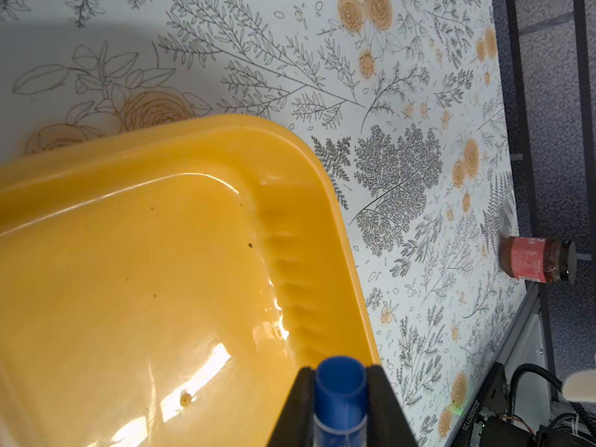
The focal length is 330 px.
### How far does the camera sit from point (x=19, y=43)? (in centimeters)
The camera is 13.9 cm from point (x=19, y=43).

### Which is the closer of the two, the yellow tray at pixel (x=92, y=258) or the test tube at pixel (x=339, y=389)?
Going with the test tube.

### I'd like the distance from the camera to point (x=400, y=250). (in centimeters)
30.4 cm or so.

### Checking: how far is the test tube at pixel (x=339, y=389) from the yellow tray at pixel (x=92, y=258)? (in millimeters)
Straight line: 126 mm.

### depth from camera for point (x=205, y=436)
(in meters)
Point (x=205, y=436) sits about 0.195 m away.

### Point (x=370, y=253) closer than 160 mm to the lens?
no

